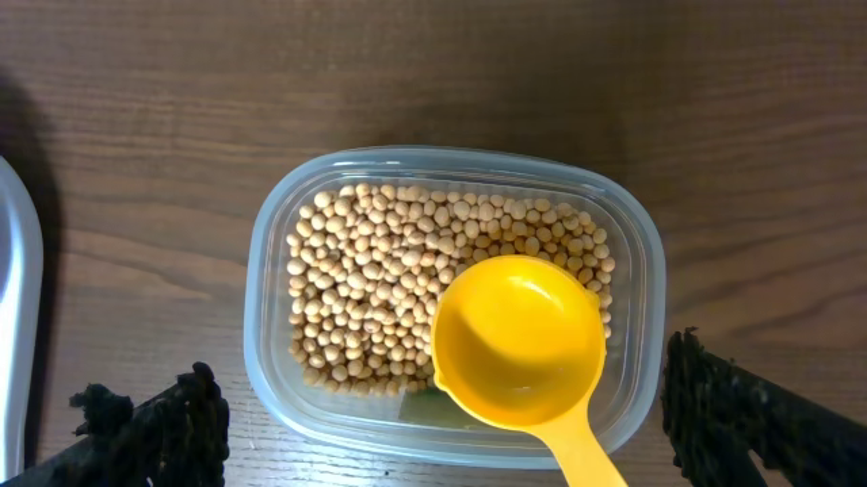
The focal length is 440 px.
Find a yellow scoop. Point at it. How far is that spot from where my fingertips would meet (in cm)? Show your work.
Where the fingertips would meet: pixel (428, 402), depth ~ 9.5 cm
Yellow scoop: pixel (519, 336), depth ~ 17.6 cm
Forward = object depth - fingertip depth = 17.6 - 9.5 = 8.1 cm
Right of the fingertips ~ 3.6 cm
Down from the fingertips ~ 0.3 cm
Straight-line distance = sqrt(forward**2 + right**2 + down**2) = sqrt(8.1**2 + 3.6**2 + 0.3**2) = 8.9 cm
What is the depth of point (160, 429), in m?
0.08
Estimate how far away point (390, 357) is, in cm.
20.2
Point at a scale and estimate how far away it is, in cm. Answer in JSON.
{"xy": [19, 222], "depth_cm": 23.1}
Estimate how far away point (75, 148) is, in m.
0.25
